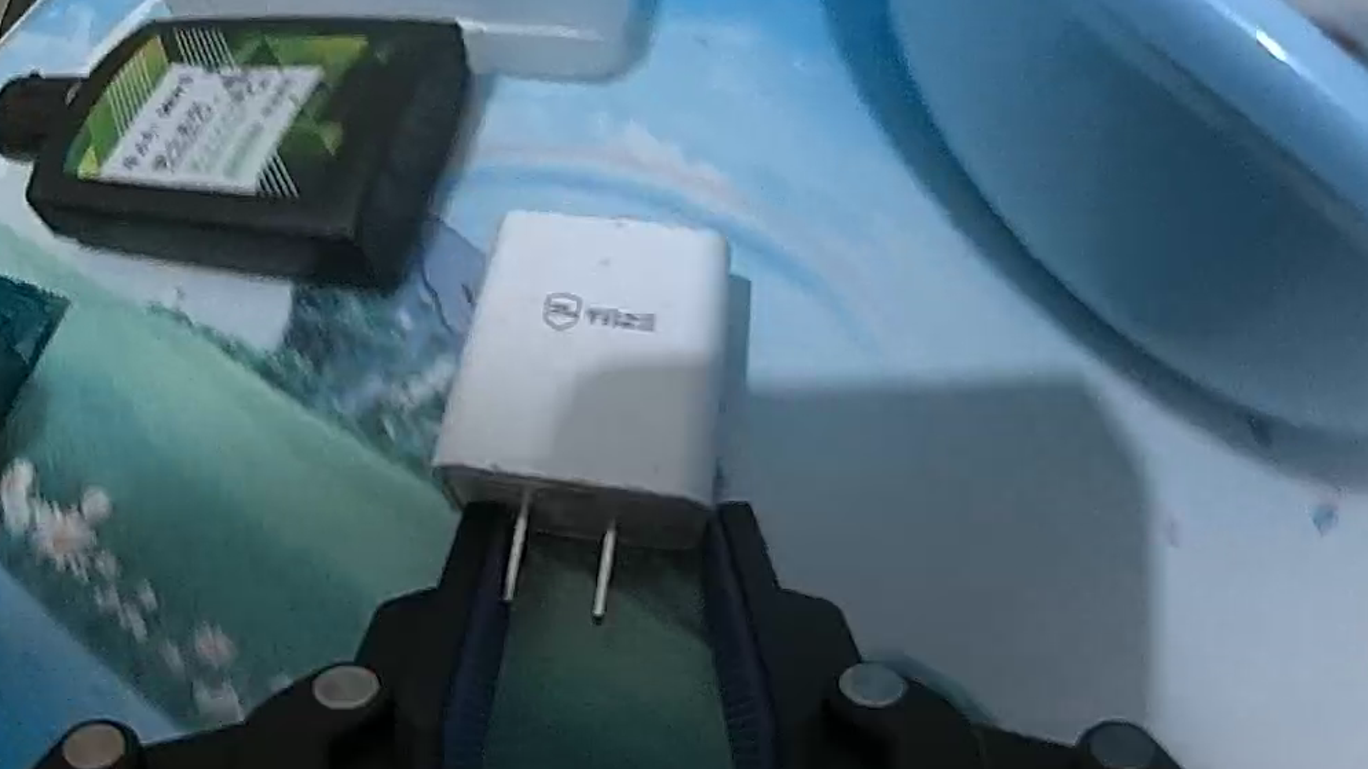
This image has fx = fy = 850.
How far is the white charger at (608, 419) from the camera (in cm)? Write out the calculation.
Physical span ~ 3.7 cm
Edge pixels: (447, 404), (716, 429)
Span in the image = sqrt((716 - 447)**2 + (429 - 404)**2) = 270 px
Distance = focal length * physical span / span in the image = 850 * 3.7 / 270 = 11.6 cm
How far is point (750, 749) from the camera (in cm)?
7.9
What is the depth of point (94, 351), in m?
0.154
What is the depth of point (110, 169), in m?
0.149
